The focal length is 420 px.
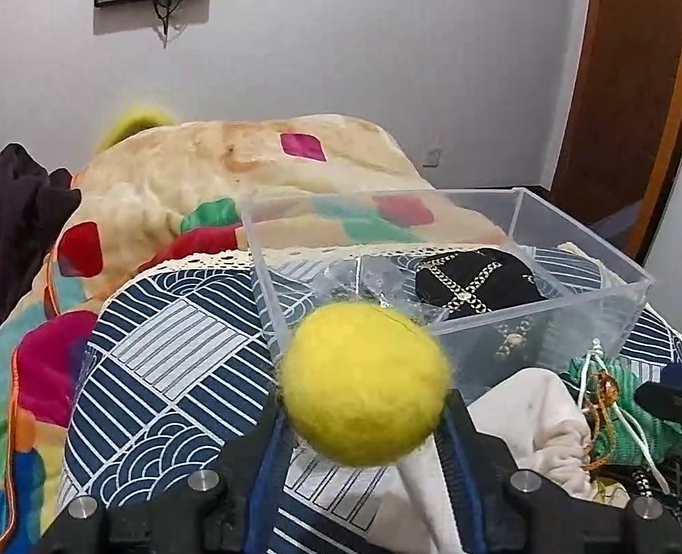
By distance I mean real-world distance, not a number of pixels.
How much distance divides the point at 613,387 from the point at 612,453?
33 mm

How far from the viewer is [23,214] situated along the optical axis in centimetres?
50.7

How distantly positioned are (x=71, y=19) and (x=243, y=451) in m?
1.562

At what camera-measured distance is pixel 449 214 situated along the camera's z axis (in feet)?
1.147

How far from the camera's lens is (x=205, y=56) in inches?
50.30

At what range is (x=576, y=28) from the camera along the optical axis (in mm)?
1714

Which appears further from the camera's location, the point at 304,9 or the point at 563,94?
the point at 563,94

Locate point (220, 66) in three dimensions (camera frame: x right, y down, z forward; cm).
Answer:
(-43.7, -75.2, 132.1)

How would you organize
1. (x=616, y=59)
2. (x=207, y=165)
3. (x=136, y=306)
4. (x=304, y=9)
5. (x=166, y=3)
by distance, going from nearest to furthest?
1. (x=136, y=306)
2. (x=207, y=165)
3. (x=166, y=3)
4. (x=304, y=9)
5. (x=616, y=59)

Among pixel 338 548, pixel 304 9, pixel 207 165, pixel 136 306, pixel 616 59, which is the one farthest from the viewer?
pixel 616 59

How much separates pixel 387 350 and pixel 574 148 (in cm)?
237.5

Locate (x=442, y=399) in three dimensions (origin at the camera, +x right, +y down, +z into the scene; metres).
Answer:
(0.026, 0.032, 0.103)

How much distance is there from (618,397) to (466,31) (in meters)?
1.881

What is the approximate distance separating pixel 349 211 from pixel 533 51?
2.056 metres

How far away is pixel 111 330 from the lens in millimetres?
269

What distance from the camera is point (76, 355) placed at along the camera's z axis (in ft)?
1.327

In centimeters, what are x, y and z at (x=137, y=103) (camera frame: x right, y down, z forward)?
(-72.5, -61.6, 126.4)

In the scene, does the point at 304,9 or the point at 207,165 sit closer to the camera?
the point at 207,165

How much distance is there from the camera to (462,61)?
1665mm

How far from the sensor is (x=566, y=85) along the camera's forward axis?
1903 mm

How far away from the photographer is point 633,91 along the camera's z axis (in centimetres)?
152.2

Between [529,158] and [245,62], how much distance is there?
5.335 feet

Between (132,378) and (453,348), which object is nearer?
(453,348)
